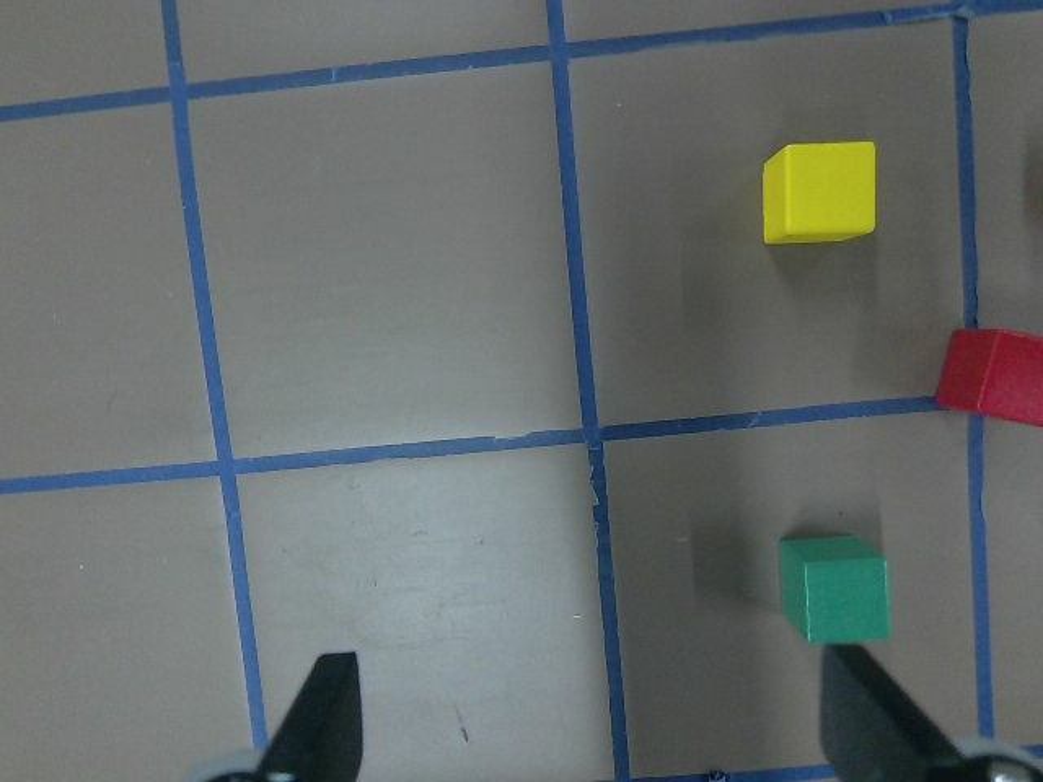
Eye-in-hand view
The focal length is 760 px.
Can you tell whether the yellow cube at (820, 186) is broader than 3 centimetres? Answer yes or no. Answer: yes
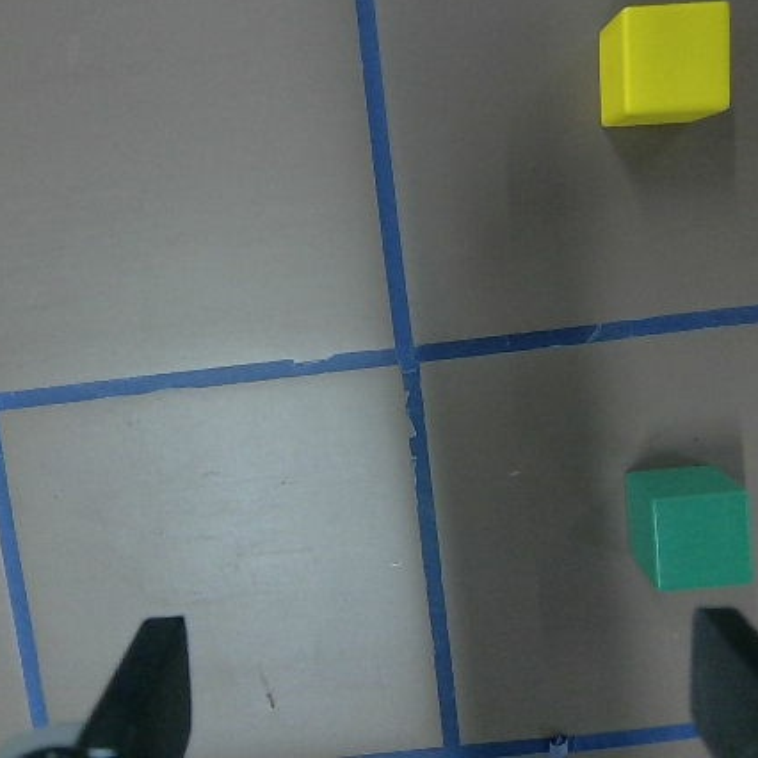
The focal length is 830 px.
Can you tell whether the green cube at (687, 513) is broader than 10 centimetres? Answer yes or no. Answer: no
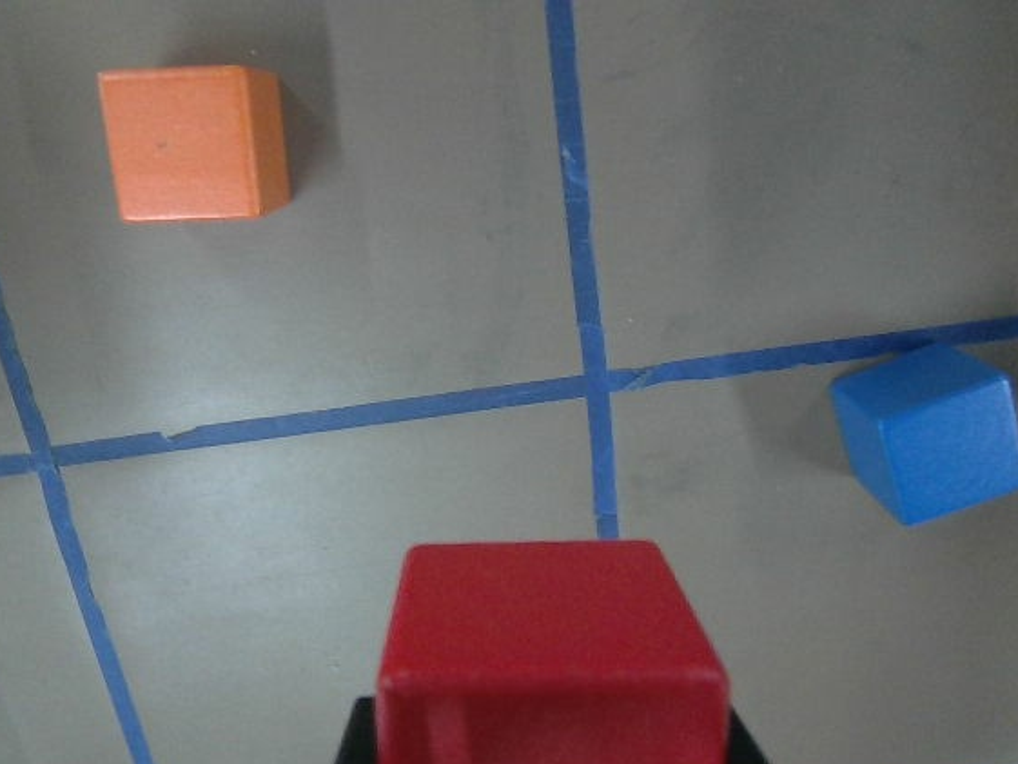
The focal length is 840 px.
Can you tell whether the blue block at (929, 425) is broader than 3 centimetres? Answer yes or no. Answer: yes
